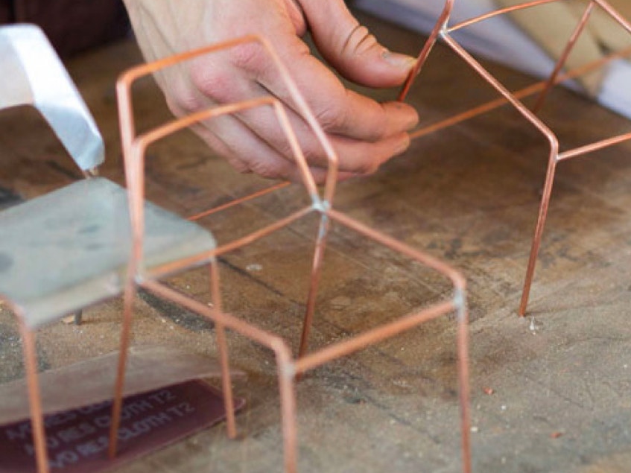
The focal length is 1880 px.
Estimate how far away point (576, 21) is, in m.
1.077
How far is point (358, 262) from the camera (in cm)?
86.1
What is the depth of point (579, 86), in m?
1.046
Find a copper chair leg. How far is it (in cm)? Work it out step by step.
Pixel: (223, 350)
Endpoints: (212, 257), (232, 437)
Span in the image = √((232 - 212)² + (437 - 257)²) = 181 px
Real span ≈ 7.1 cm
Depth = focal length · real span / span in the image = 1880 · 7.1 / 181 = 73.7 cm
